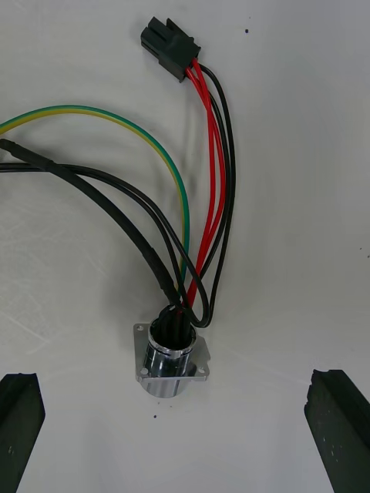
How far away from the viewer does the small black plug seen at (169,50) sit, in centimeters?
12.9cm
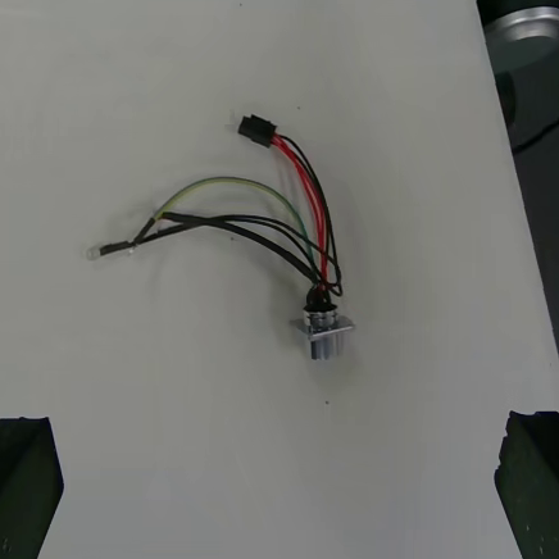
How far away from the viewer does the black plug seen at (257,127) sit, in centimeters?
34.8cm
